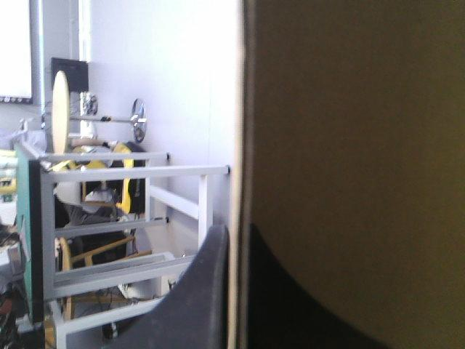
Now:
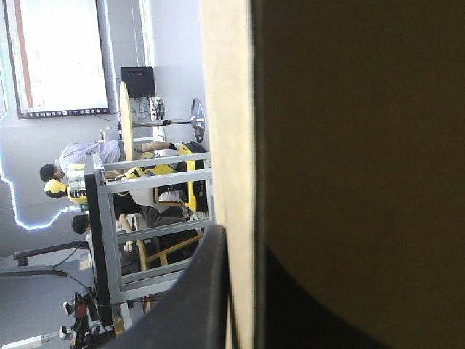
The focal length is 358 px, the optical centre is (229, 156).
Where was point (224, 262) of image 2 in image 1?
on the gripper
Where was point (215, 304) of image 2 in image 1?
on the gripper
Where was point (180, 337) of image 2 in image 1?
on the gripper
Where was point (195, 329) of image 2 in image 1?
on the gripper
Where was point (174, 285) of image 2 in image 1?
on the gripper
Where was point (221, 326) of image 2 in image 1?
on the gripper
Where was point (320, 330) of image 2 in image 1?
on the gripper
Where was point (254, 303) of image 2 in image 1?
on the gripper
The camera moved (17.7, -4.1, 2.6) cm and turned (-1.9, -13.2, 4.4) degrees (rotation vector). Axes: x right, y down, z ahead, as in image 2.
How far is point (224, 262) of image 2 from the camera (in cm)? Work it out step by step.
In image 1: it moves with the camera, so can't triangulate
Estimated depth ≈ 9.4 cm
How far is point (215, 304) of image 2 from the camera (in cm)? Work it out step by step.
In image 1: it moves with the camera, so can't triangulate
Estimated depth ≈ 7.3 cm
